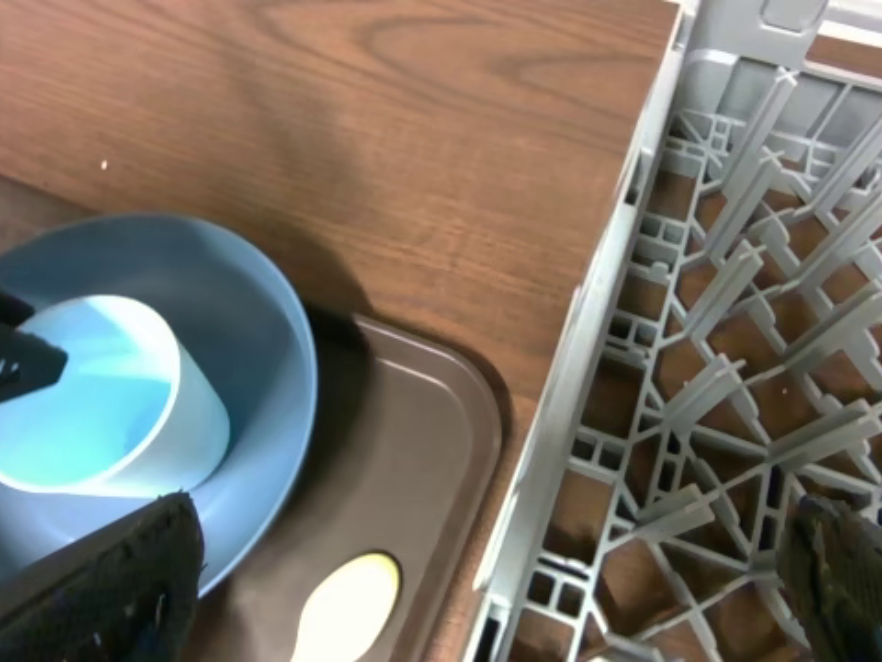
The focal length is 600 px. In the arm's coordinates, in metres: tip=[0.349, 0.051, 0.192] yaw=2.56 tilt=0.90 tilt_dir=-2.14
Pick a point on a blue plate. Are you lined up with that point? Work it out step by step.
Blue plate: at (169, 260)
Spot straight below the gripper: (489, 586)
Offset right in the image ≈ -0.167 m
Offset up in the image ≈ 0.157 m
Image right, in the arm's axes = (cos(yaw), sin(yaw)) = (cos(2.56), sin(2.56)) = (-0.836, 0.549)
Image up, in the arm's axes = (-sin(yaw), cos(yaw)) = (-0.549, -0.836)
Move = offset right · image right + offset up · image up = -0.167 · (-0.836, 0.549) + 0.157 · (-0.549, -0.836) = (0.053, -0.223) m
Target = tip + move = (0.349, 0.051) + (0.053, -0.223) = (0.402, -0.172) m
Distance to move = √(0.053² + (-0.223)²) = 0.229 m
Lined up (within 0.02 m)? 0.229 ≥ 0.02, so no
